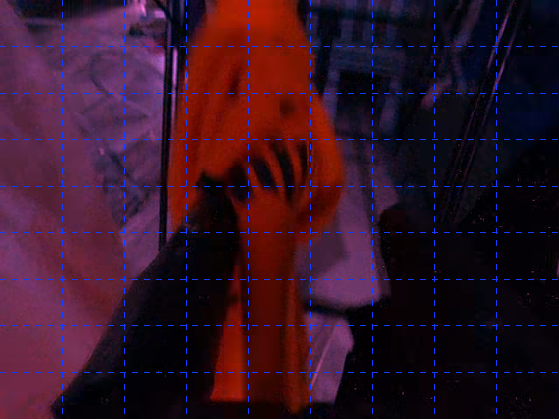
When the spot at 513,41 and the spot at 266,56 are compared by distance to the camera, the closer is the spot at 266,56.
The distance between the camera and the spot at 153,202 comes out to 102.4 centimeters.
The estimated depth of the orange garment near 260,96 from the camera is 8.0 centimeters.
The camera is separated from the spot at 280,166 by 8.2 centimeters.
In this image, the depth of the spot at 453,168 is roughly 60.3 centimeters.
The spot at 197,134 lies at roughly 9.4 centimeters from the camera.
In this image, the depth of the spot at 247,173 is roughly 8.1 centimeters.
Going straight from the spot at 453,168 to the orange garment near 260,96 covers 60.4 centimeters.
